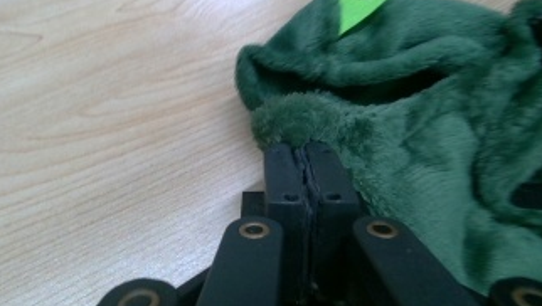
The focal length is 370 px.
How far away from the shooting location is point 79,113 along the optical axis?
153 millimetres

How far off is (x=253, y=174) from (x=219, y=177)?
0.014 metres

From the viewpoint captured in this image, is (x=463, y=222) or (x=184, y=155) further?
(x=184, y=155)

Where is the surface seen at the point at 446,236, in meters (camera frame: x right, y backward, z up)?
(0.054, -0.114, -0.026)

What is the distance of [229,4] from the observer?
0.632ft

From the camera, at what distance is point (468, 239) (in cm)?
12.0

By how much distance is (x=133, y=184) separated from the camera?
0.143 metres

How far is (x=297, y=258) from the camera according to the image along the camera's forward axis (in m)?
0.080

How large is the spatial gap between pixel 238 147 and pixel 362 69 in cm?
5.9

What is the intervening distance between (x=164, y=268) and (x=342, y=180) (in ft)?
0.262

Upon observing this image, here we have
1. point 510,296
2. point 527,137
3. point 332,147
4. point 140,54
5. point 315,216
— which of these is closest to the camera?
point 510,296

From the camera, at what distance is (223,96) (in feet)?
0.547

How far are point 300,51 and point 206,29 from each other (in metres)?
0.056

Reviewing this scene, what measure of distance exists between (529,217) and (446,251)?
0.101 feet

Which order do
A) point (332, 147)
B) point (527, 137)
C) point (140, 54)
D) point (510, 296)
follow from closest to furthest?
1. point (510, 296)
2. point (332, 147)
3. point (527, 137)
4. point (140, 54)

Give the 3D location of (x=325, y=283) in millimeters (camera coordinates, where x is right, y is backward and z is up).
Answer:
(12, -82, -29)

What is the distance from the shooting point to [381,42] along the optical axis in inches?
6.05

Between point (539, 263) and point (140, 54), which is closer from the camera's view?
point (539, 263)

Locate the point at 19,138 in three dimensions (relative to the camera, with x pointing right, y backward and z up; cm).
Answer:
(-10.3, -14.5, 0.6)

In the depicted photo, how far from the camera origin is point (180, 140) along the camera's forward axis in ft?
0.506

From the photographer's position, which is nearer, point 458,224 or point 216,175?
point 458,224

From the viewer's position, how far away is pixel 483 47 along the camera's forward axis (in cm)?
15.0
